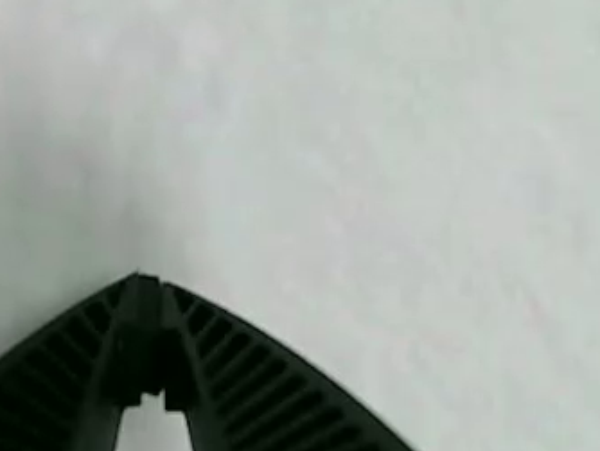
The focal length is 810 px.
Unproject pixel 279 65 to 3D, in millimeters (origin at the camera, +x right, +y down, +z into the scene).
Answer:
(-3, -27, 139)

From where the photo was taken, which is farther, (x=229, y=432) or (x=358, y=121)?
(x=358, y=121)

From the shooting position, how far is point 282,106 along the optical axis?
0.140 meters

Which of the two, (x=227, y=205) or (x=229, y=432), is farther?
(x=227, y=205)

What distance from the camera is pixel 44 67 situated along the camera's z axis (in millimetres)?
134

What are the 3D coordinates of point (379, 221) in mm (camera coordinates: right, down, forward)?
(14, -1, 147)

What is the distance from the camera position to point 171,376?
118 mm

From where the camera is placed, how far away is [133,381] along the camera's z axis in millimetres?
118

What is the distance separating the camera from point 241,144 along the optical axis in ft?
0.458

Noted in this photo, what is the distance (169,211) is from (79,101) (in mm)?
25

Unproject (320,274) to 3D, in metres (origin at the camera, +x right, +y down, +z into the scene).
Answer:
(0.004, 0.008, 0.146)

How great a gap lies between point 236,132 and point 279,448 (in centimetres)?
6.0

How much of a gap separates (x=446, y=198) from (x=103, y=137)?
0.061 m

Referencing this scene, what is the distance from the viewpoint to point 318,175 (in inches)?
5.62

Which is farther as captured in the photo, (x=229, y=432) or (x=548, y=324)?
(x=548, y=324)

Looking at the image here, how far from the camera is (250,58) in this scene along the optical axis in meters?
0.137

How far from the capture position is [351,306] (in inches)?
5.84

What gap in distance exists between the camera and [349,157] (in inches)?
5.65

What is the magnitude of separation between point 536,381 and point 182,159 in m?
0.075

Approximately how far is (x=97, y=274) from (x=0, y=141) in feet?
0.095

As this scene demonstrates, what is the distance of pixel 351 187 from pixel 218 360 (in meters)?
0.046
